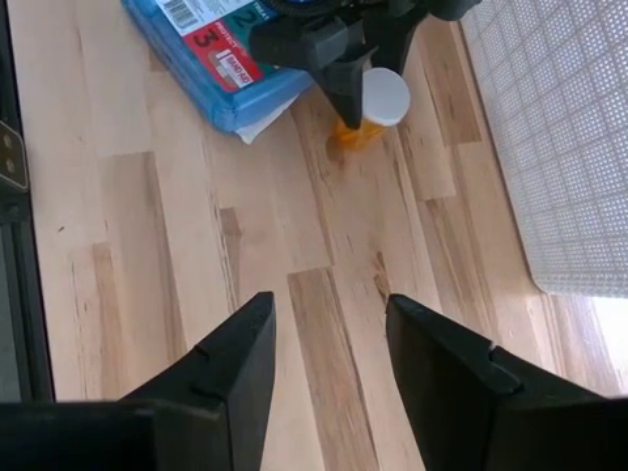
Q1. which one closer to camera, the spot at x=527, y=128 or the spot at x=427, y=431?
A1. The spot at x=427, y=431 sits closer.

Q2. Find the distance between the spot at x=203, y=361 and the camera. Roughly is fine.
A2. 69 millimeters from the camera.

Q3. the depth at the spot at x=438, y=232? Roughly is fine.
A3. About 395 millimeters.

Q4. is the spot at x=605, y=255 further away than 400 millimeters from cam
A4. no

